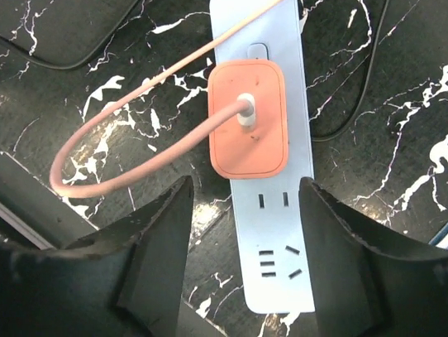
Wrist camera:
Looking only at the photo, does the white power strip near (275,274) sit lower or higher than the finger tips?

Lower.

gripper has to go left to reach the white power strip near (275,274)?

No.

